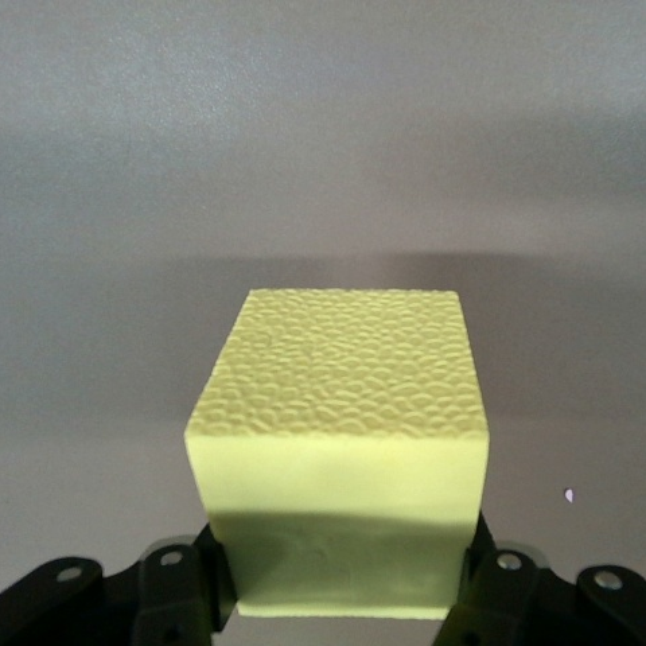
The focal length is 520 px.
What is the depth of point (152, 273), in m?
0.23
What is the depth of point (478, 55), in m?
0.20
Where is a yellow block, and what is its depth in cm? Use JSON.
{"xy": [335, 436], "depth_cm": 10.1}
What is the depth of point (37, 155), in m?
0.22
